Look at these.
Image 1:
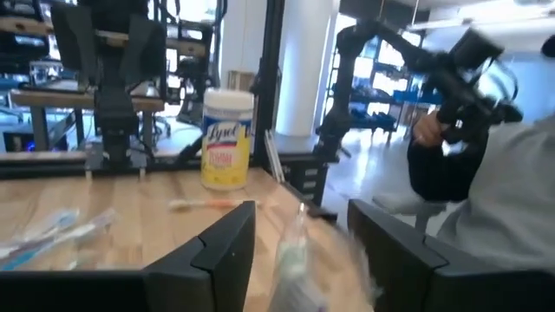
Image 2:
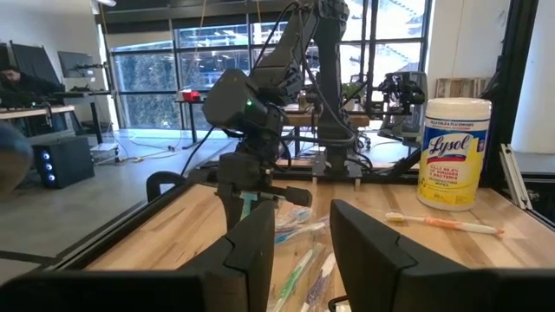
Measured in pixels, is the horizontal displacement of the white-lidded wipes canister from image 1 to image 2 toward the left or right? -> right
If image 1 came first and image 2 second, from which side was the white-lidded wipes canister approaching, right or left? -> left
